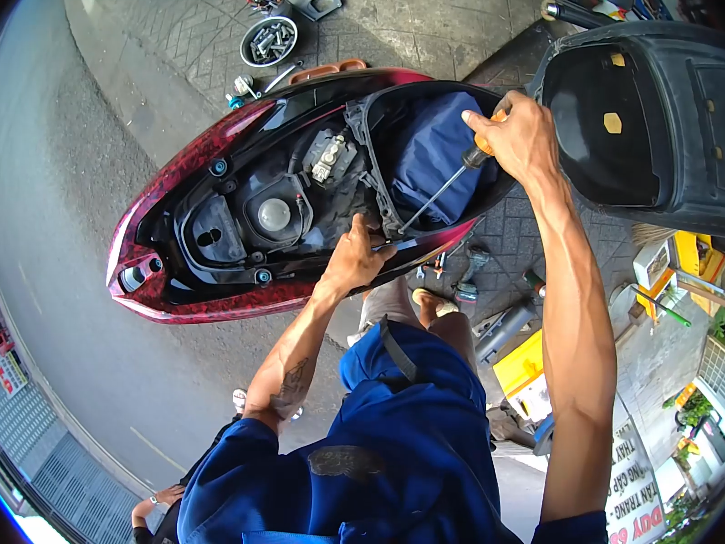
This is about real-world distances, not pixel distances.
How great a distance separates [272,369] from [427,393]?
0.228 meters

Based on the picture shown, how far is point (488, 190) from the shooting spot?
553 millimetres

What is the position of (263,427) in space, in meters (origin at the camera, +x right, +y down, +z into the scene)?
(-0.127, 0.201, 0.307)

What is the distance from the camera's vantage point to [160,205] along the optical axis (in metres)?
0.409

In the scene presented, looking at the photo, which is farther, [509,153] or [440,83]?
[440,83]

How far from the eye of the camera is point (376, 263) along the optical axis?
39.4 cm

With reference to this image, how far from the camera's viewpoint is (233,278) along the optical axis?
0.463 metres

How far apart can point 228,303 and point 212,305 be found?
2.9 centimetres

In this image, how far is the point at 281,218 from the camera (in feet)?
1.502

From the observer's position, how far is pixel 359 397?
0.415 meters

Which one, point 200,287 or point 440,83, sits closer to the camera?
point 200,287

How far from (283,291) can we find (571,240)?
416mm

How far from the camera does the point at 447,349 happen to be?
512 mm

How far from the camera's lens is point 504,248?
1.235 meters

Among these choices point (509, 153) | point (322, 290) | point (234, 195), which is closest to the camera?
point (509, 153)

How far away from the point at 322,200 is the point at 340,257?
6.09 inches

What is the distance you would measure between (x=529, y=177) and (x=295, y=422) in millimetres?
2084

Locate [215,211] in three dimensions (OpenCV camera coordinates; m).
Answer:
(-0.257, -0.103, 0.434)

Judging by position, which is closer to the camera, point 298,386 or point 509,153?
point 509,153

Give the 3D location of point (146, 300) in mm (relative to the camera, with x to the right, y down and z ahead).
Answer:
(-374, 53, 381)

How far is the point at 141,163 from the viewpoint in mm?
1294

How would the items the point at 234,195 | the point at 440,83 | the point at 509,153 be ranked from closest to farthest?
the point at 509,153
the point at 234,195
the point at 440,83

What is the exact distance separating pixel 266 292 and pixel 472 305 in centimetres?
119.1
